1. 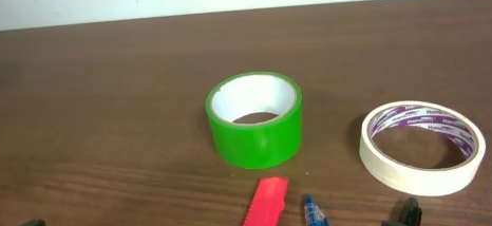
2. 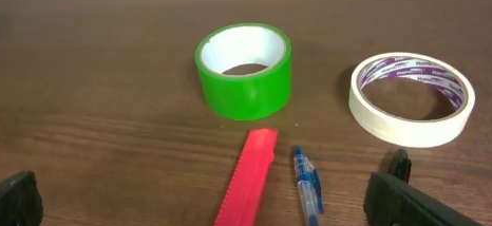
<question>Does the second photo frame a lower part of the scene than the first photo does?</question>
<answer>yes</answer>
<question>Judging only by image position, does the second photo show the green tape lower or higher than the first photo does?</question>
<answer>higher</answer>
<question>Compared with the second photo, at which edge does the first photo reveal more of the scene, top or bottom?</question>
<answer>top</answer>
